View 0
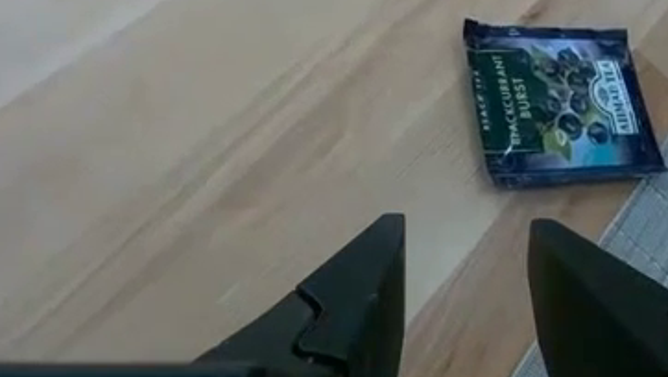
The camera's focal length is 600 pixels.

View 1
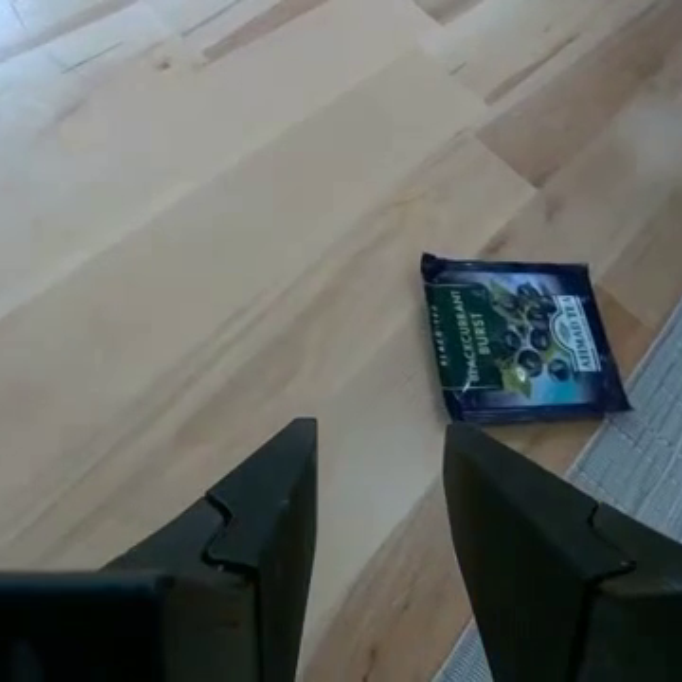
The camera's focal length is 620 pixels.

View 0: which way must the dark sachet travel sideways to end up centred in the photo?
Left
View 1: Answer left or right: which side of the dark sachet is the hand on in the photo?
Left
